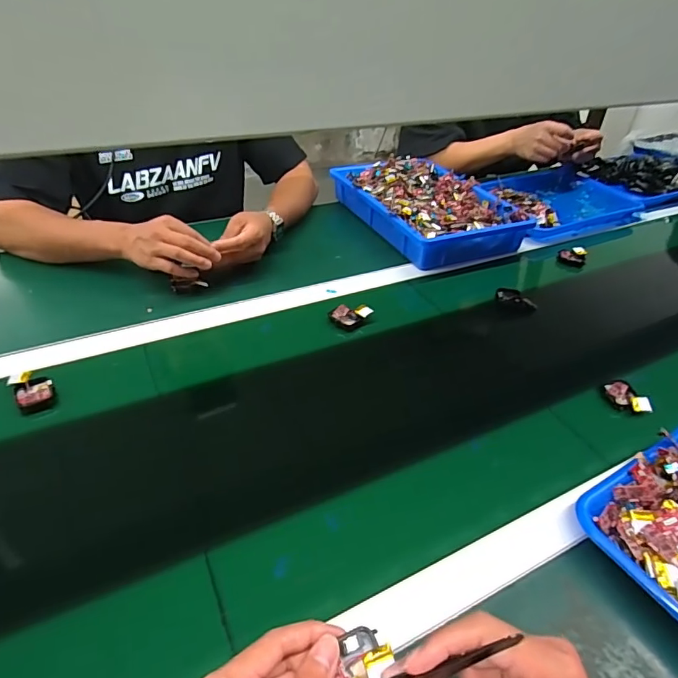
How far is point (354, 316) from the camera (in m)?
0.668
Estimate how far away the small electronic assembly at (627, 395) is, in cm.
57.8
